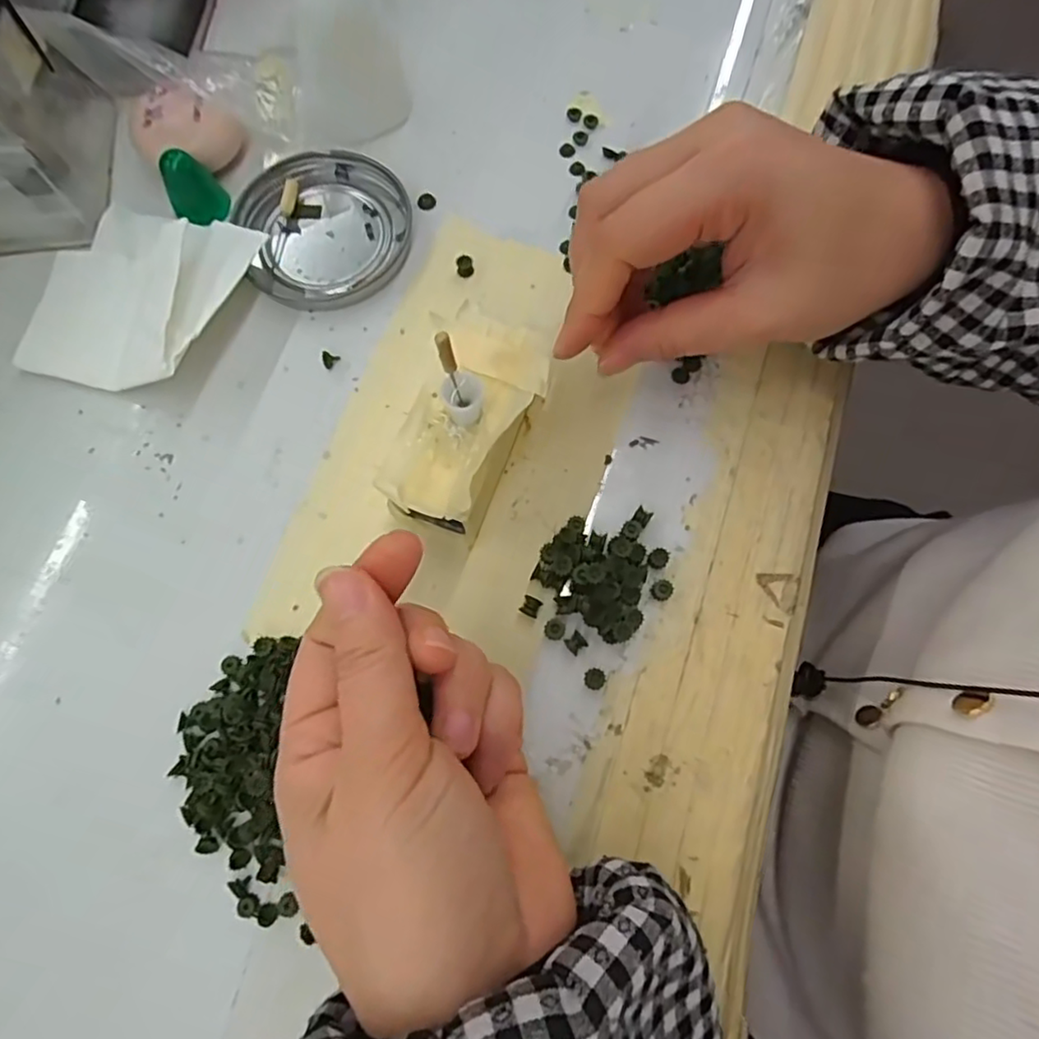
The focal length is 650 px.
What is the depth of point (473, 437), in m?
0.22
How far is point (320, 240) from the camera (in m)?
0.29
